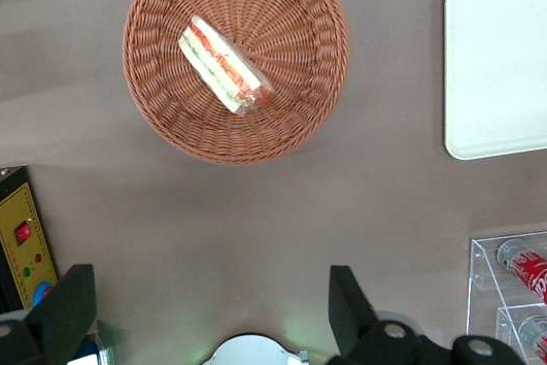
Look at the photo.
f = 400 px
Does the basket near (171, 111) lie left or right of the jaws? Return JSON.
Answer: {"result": "left"}
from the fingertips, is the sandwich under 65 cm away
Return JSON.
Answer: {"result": true}
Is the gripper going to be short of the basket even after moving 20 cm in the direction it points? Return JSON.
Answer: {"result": true}
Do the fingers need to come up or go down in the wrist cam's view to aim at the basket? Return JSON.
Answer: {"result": "up"}
